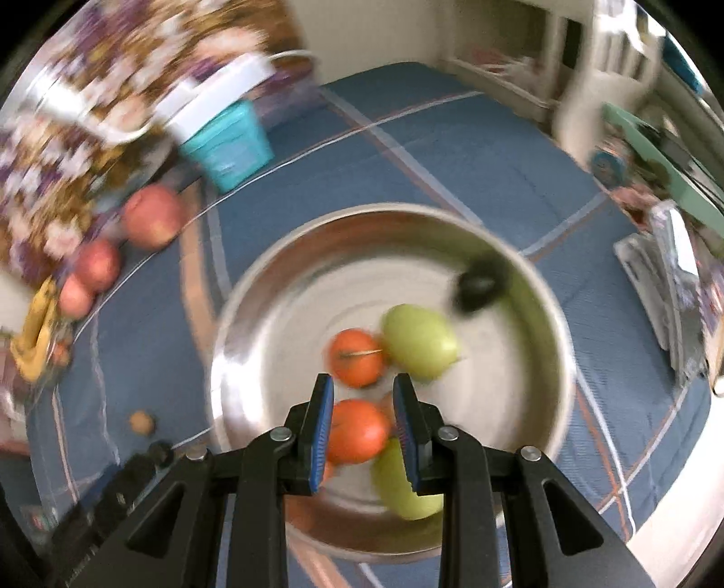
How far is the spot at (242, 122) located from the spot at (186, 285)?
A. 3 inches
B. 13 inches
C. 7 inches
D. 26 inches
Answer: C
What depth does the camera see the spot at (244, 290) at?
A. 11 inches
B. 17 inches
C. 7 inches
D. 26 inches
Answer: C
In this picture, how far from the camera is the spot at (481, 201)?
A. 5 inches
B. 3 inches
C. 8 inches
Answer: C
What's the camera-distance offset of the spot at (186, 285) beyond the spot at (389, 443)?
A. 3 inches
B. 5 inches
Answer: A
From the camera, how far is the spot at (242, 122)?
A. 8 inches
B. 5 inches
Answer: A
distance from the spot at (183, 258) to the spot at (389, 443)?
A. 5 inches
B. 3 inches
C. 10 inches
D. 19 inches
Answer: C
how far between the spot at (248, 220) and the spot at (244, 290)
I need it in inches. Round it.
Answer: 4 inches.
